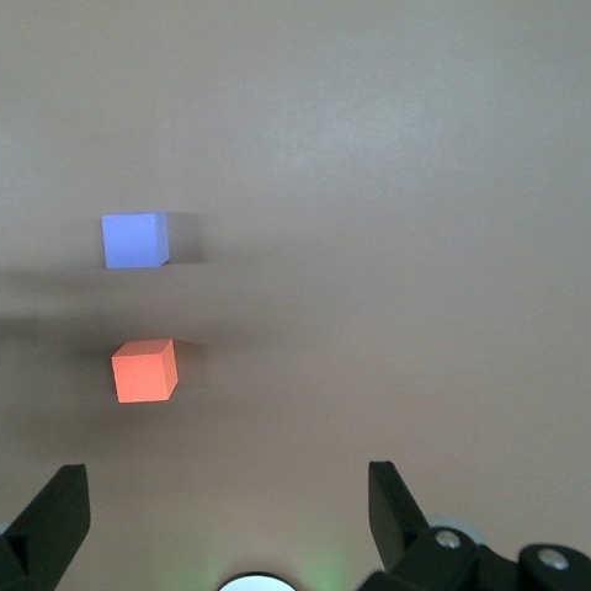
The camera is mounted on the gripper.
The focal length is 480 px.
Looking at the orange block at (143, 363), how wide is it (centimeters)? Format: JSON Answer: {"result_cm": 7.8}
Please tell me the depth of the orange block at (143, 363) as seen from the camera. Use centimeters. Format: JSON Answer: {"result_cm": 57.6}
